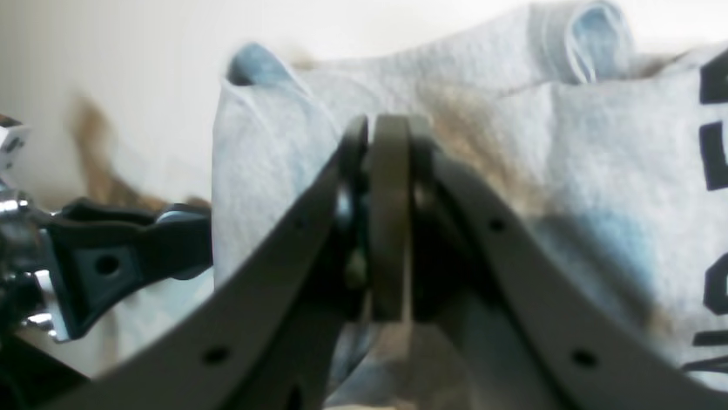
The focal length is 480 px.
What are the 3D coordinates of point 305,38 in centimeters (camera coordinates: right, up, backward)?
(-3.0, 8.6, -24.8)

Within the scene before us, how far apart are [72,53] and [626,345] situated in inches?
16.14

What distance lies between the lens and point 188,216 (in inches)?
10.71

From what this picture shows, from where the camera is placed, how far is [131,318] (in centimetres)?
35.9

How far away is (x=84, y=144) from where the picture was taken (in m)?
0.363

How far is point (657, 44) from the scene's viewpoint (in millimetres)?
164

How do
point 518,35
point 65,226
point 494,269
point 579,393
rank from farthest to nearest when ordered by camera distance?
point 65,226
point 518,35
point 494,269
point 579,393

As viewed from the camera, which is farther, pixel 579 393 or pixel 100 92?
pixel 100 92

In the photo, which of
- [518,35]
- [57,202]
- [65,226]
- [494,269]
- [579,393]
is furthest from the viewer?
[57,202]

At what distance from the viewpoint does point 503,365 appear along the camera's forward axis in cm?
7.0

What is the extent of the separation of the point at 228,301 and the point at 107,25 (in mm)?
337

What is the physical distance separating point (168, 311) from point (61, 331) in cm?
7.8

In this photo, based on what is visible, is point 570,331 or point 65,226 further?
point 65,226

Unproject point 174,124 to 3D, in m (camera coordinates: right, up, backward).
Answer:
(-0.118, 0.051, -0.308)

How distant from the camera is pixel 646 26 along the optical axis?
16.5cm

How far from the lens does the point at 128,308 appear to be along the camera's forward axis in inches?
14.17

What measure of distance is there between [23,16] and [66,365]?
0.926ft

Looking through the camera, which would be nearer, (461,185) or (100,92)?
(461,185)

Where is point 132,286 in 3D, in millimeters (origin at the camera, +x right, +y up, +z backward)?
(-122, -43, -264)

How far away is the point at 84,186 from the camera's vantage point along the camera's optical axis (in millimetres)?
370

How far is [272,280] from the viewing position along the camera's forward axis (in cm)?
7.3

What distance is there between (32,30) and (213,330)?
431 millimetres

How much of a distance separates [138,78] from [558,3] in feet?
0.890
